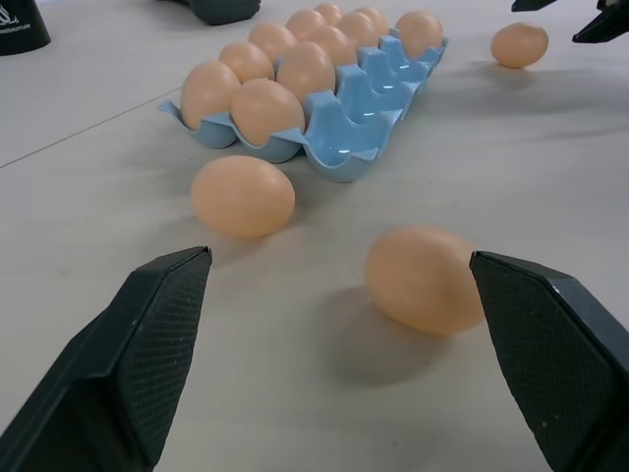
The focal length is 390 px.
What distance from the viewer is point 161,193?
0.23m

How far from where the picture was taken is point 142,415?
63 mm

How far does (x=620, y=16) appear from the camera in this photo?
0.30 metres

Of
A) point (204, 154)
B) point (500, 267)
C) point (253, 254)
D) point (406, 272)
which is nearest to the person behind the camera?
point (500, 267)

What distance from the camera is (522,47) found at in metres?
0.36

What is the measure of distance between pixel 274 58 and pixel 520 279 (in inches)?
10.76

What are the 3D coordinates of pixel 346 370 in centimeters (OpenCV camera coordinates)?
(1.2, 4.9, 14.2)

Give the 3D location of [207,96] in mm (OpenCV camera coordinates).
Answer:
(-65, -87, 237)

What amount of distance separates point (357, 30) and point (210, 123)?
0.550 ft

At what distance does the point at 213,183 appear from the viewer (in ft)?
0.57

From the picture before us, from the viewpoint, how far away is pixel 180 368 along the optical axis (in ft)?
0.26

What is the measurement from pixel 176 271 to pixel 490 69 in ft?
1.32

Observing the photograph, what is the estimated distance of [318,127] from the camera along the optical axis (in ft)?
0.77

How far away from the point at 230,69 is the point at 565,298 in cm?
24.1

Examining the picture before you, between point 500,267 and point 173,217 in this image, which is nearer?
point 500,267

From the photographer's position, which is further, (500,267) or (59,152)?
(59,152)

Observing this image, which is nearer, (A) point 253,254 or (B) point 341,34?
(A) point 253,254

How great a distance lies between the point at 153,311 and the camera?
67 millimetres

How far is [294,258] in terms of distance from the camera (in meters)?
0.19

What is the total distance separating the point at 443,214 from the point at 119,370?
18.6cm

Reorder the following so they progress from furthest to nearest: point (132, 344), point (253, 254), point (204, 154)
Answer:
point (204, 154) → point (253, 254) → point (132, 344)

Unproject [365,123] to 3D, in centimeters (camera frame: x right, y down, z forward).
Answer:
(3.4, -7.6, 25.6)

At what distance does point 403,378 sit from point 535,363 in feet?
0.23
